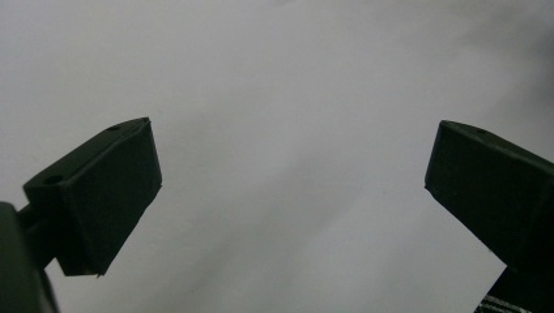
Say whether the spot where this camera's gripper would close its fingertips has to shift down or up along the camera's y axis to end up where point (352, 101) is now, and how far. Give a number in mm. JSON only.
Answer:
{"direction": "up", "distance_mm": 38}

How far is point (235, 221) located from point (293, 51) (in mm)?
151

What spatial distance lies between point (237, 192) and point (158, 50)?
0.14 m

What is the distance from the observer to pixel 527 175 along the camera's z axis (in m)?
0.06

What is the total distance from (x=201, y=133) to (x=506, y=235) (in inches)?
6.45

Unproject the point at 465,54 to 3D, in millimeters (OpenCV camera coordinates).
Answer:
(178, -97, 265)

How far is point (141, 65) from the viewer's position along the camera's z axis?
21.2 cm

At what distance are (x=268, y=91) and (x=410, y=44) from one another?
0.15 m

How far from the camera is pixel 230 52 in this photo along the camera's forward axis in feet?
0.75

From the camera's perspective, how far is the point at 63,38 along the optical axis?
0.710ft

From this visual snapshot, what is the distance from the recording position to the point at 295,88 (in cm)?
21.8

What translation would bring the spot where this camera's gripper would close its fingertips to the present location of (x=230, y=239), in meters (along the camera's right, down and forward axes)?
(-0.030, 0.050, 0.048)

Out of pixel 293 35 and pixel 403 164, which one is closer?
pixel 403 164

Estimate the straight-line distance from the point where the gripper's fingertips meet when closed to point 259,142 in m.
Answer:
0.08

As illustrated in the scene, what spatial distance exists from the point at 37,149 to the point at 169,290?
4.68 inches

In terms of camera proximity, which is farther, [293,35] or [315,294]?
[293,35]

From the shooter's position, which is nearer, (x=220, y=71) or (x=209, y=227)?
(x=209, y=227)

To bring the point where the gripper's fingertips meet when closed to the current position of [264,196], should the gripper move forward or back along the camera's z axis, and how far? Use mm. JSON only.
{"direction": "forward", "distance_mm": 64}

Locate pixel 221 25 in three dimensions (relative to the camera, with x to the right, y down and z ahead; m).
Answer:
(-0.048, -0.114, 0.244)

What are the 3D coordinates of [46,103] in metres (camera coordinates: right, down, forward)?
(-0.153, -0.035, 0.186)

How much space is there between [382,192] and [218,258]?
0.355ft

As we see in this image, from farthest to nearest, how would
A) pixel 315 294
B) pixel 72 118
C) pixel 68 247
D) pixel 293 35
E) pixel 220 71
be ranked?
1. pixel 293 35
2. pixel 220 71
3. pixel 72 118
4. pixel 315 294
5. pixel 68 247

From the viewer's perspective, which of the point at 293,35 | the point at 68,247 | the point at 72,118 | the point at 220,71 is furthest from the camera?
the point at 293,35

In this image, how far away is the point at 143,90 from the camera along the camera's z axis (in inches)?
7.87

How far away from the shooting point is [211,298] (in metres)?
0.14

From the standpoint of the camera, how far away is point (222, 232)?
15.8 centimetres

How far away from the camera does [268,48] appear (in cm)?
23.6
